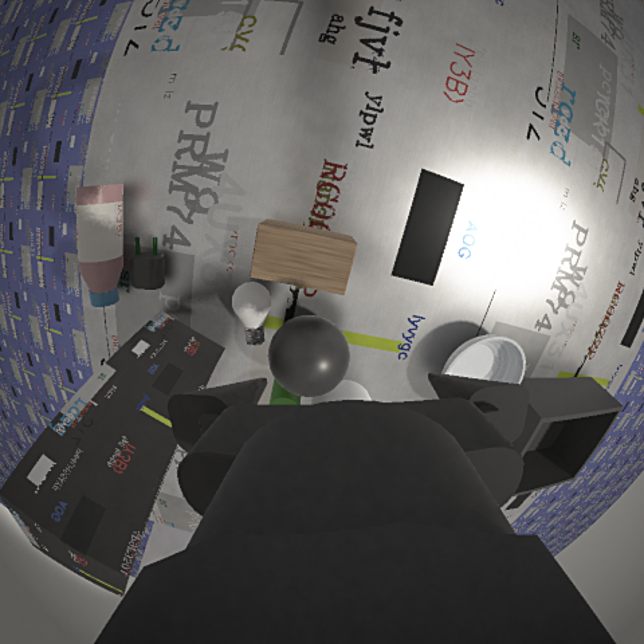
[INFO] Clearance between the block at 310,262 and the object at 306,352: 26 mm
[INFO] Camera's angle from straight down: 24°
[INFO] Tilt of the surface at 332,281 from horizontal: 0°
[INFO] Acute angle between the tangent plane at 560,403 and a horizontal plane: 90°
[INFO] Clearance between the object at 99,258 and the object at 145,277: 8 mm
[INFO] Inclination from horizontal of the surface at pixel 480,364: 0°
